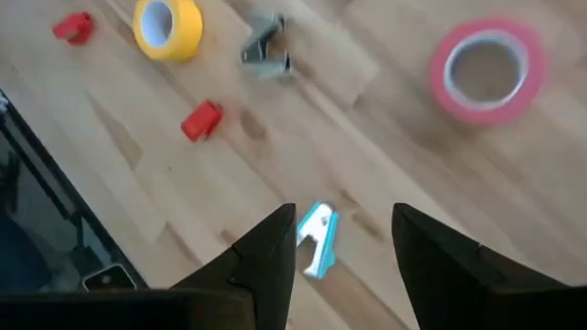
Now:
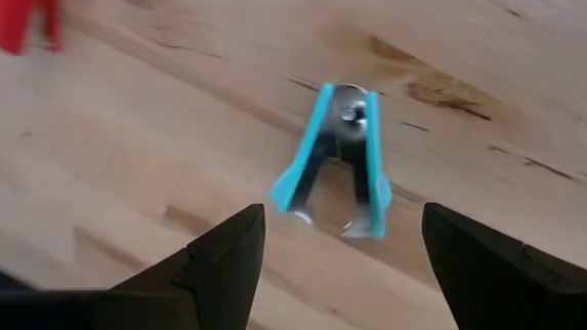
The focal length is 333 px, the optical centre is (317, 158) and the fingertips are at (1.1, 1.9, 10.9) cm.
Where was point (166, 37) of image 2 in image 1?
[258, 155]
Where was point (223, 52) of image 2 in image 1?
[281, 171]
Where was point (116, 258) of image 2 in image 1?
[181, 250]
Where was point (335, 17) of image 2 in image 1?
[331, 176]
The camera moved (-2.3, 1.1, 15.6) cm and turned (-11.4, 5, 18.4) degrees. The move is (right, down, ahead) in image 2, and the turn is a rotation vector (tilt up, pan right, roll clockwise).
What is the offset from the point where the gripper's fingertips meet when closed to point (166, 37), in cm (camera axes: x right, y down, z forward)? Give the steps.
Match in image 1: (258, 155)
Lens distortion: small
With the camera's turn undone = (258, 155) rotated by (11.4, -5, -18.4) degrees = (218, 113)
Shift in y = 113 − 37 = 76 px
Pixels from centre = 113 − 158 = -45 px
Depth = (focal length × move down − pixels from centre × move ahead) ÷ shift = (333 × 1.1 − (-45) × 15.6) ÷ 76 = (366.3 − (-702)) ÷ 76 = 1068.3 ÷ 76 = 14.1 cm
Right of the camera = (x − centre x) × depth ÷ focal length = (166 − 317) × 14.1 ÷ 333 = -6.4 cm
Down from the camera = (y − centre y) × depth ÷ focal length = (37 − 158) × 14.1 ÷ 333 = -5.1 cm
From the fingertips = (right, down, depth) − fingertips = (-6.4, -5.1, 14.1) − (1.1, 1.9, 10.9) = (-7.5, -7.0, 3.2) cm
If I closed now, would that point be between the fingertips? no
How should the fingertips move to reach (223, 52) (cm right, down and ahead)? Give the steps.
Match in image 1: (281, 171)
Lens distortion: small
With the camera's turn undone = (281, 171) rotated by (11.4, -5, -18.4) degrees = (247, 121)
Shift in y = 121 − 52 = 69 px
Pixels from centre = 121 − 158 = -37 px
Depth = (focal length × move down − pixels from centre × move ahead) ÷ shift = (333 × 1.1 − (-37) × 15.6) ÷ 69 = (366.3 − (-577.2)) ÷ 69 = 943.5 ÷ 69 = 13.7 cm
Right of the camera = (x − centre x) × depth ÷ focal length = (223 − 317) × 13.7 ÷ 333 = -3.9 cm
Down from the camera = (y − centre y) × depth ÷ focal length = (52 − 158) × 13.7 ÷ 333 = -4.4 cm
From the fingertips = (right, down, depth) − fingertips = (-3.9, -4.4, 13.7) − (1.1, 1.9, 10.9) = (-5.0, -6.3, 2.8) cm
If I closed now, would that point be between the fingertips? no
